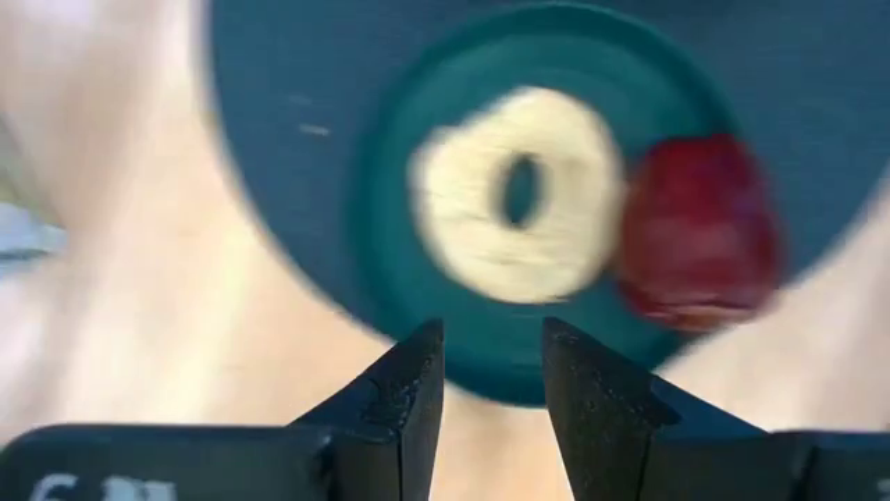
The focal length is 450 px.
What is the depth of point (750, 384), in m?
0.26
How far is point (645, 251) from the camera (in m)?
0.18
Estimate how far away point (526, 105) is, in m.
0.23
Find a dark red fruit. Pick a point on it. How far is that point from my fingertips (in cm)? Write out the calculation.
Where the fingertips would meet: pixel (490, 334), depth ~ 11.0 cm
Dark red fruit: pixel (700, 245), depth ~ 17.2 cm
Forward = object depth - fingertip depth = 17.2 - 11.0 = 6.2 cm
Right of the fingertips ~ 8.6 cm
Down from the fingertips ~ -2.3 cm
Total distance = sqrt(forward**2 + right**2 + down**2) = sqrt(6.2**2 + 8.6**2 + (-2.3)**2) = 10.8 cm
